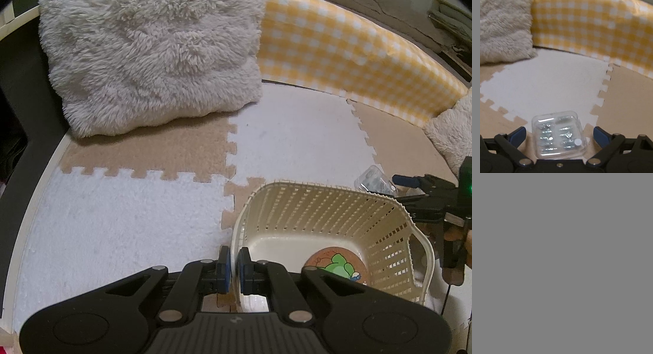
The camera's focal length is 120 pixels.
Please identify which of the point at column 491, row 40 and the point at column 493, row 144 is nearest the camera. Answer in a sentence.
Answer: The point at column 493, row 144 is in front.
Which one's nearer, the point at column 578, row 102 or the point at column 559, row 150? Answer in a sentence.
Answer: The point at column 559, row 150 is closest.
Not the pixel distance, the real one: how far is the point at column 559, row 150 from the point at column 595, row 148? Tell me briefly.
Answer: Straight line: 0.052 metres.
